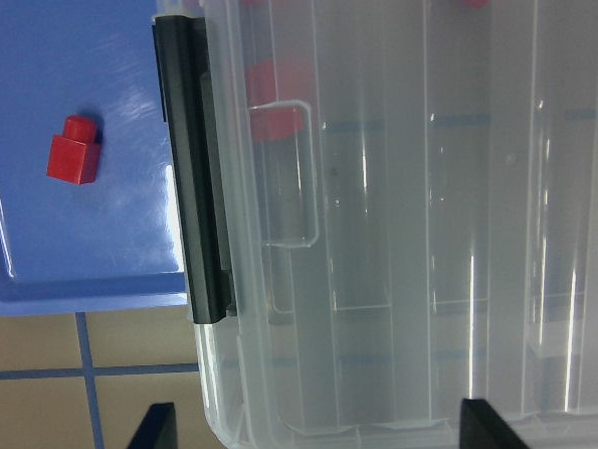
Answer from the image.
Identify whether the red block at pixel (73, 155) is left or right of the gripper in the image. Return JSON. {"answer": "left"}
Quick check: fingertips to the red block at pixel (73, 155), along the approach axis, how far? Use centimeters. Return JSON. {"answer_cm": 26.1}
